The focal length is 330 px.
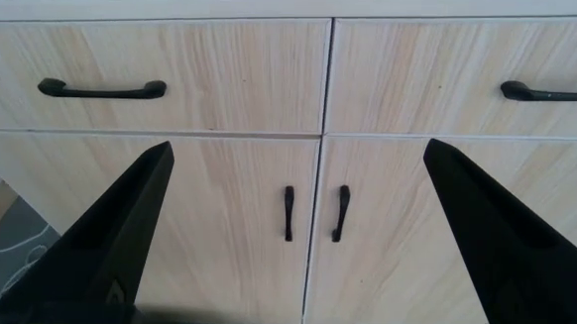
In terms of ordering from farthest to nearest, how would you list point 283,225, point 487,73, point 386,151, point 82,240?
point 283,225 → point 386,151 → point 487,73 → point 82,240

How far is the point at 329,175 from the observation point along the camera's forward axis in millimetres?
457

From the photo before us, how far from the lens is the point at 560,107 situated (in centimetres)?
39.6

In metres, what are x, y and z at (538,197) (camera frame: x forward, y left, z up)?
(0.541, -0.409, -0.059)

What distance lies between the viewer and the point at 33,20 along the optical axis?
0.927ft

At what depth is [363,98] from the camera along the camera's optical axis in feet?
1.191

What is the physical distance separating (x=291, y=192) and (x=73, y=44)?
310mm

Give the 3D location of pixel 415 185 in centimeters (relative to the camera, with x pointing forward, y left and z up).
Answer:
(48.9, -18.9, -3.5)

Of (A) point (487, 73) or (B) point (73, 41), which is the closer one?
(B) point (73, 41)

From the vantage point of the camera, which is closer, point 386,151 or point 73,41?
point 73,41

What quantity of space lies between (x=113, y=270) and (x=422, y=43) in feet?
1.092

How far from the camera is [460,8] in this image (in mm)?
294

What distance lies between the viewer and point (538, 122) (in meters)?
0.417

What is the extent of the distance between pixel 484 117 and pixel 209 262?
55.5cm

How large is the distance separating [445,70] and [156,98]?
0.312m

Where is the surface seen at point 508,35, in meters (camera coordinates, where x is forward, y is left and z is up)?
(0.321, -0.213, 0.123)

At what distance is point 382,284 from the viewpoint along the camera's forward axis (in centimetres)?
75.6

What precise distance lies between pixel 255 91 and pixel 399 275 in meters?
0.571

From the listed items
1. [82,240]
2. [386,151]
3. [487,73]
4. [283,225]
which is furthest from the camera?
[283,225]

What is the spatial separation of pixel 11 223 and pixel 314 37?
4.917ft

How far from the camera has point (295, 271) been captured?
2.314 ft

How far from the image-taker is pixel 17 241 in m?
1.196
